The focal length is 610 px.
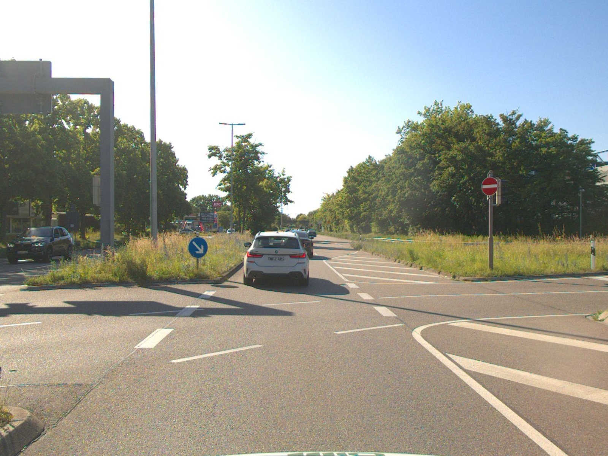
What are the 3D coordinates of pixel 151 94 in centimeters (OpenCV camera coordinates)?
(-560, -466, 2249)

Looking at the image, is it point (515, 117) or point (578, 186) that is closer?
point (578, 186)

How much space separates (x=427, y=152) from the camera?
71.9 m

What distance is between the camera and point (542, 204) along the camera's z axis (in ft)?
190

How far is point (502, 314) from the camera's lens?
454 inches

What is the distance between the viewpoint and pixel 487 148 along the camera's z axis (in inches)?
2479

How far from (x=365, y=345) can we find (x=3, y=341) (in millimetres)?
4894

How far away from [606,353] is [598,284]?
10.8 metres

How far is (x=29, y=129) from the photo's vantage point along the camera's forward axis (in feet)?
171

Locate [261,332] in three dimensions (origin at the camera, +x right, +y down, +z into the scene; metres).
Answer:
(-0.64, 1.48, 9.13)

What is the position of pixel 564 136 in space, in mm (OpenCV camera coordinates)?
(25020, -8318, 58828)

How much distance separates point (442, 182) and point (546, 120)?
11632 mm

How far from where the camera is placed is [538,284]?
17.8m

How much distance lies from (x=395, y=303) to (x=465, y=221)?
55.3 m

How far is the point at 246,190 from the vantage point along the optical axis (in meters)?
60.9

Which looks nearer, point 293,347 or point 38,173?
point 293,347

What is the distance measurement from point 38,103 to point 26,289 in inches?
263

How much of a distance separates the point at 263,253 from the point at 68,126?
53.0 m

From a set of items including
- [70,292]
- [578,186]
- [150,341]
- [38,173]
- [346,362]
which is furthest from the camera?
[578,186]

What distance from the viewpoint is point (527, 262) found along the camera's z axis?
847 inches

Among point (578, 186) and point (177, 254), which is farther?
point (578, 186)

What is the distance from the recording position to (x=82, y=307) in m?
11.7

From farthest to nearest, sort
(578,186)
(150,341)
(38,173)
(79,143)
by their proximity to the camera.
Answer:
(79,143) → (578,186) → (38,173) → (150,341)
